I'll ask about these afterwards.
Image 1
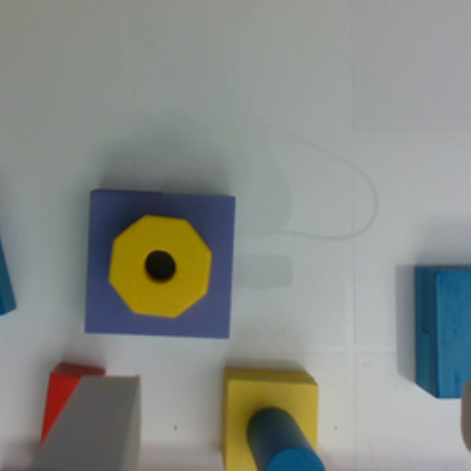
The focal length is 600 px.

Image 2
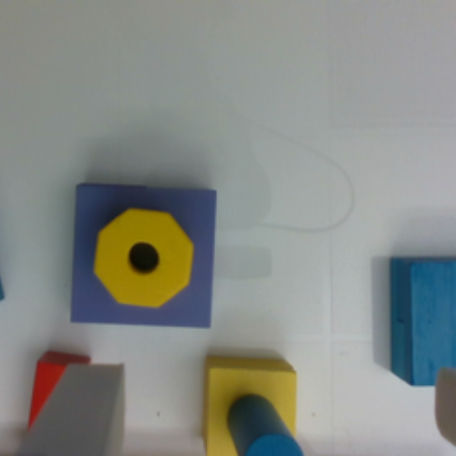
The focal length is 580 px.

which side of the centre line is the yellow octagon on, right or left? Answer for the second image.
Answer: left
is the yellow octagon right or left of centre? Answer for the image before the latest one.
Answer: left
